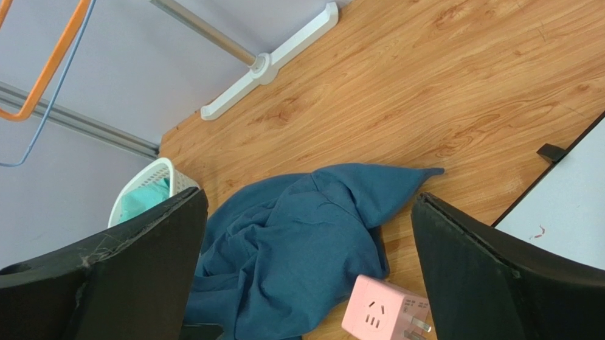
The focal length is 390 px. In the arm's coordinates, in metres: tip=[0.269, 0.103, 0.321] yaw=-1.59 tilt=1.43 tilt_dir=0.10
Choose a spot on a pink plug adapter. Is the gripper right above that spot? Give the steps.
Pink plug adapter: pixel (386, 312)
Spot straight below the gripper: (532, 300)
Error right in the picture ≈ -0.118 m
Error up in the picture ≈ -0.005 m
Picture right, in the arm's axes = (cos(yaw), sin(yaw)) = (cos(-1.59), sin(-1.59)) = (-0.019, -1.000)
Picture up, in the arm's axes = (-sin(yaw), cos(yaw)) = (1.000, -0.019)
Move = error right × picture right + error up × picture up = -0.118 × (-0.019, -1.000) + (-0.005) × (1.000, -0.019) = (-0.003, 0.118) m
Target = tip + move = (0.269, 0.103) + (-0.003, 0.118) = (0.266, 0.221) m
Length of the move = √((-0.003)² + 0.118²) = 0.118 m
Lined up (within 0.02 m)? 0.118 ≥ 0.02, so no
